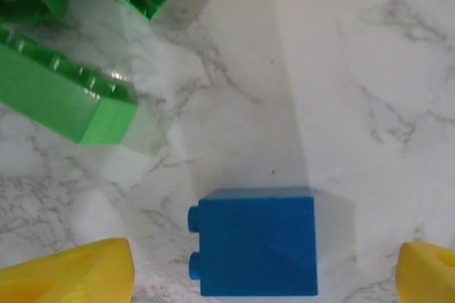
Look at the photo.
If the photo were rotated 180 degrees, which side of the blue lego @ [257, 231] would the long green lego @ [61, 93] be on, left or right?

right

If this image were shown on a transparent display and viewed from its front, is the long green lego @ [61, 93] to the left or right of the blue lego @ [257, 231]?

left

